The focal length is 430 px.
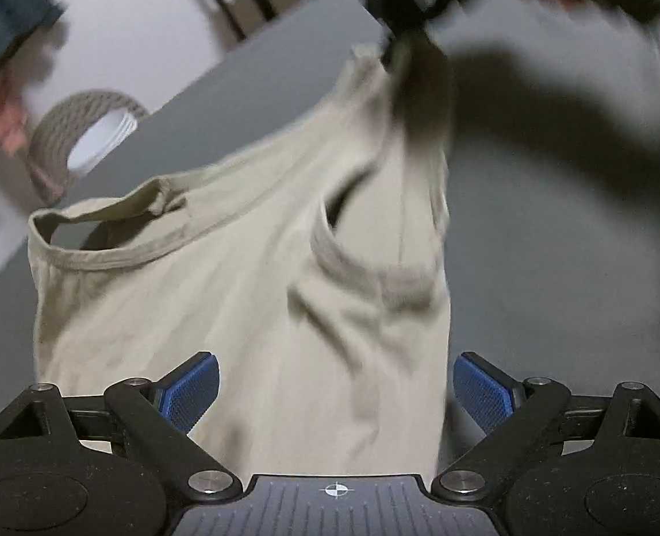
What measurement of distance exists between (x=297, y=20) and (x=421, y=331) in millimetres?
460

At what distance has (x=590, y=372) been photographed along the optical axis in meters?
0.176

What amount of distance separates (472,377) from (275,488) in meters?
0.084

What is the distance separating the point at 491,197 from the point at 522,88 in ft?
0.358

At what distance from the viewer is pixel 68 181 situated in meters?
1.346

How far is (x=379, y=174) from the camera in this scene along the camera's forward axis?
0.926 ft

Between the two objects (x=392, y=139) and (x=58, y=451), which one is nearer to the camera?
(x=58, y=451)

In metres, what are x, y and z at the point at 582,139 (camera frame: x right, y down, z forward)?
(0.162, -0.083, 0.243)

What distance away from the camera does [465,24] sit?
1.178 feet

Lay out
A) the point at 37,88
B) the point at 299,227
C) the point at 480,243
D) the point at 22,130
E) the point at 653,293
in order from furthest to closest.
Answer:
the point at 37,88, the point at 22,130, the point at 299,227, the point at 480,243, the point at 653,293

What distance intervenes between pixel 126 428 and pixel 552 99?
315 millimetres

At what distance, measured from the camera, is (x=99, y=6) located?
123.2cm

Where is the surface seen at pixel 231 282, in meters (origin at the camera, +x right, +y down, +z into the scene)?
(-0.062, 0.009, 0.275)

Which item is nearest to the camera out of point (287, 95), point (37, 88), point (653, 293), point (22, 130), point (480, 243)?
point (653, 293)

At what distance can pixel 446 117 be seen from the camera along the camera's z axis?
294mm

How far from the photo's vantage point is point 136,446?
78 millimetres

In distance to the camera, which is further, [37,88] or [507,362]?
[37,88]

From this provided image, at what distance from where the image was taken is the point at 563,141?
0.813 feet

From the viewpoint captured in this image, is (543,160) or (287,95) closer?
(543,160)

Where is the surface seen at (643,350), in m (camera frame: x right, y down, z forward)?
(0.147, 0.038, 0.168)

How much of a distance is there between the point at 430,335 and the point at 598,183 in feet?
0.449

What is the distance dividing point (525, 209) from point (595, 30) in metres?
0.216

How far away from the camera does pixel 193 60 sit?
155.0 cm
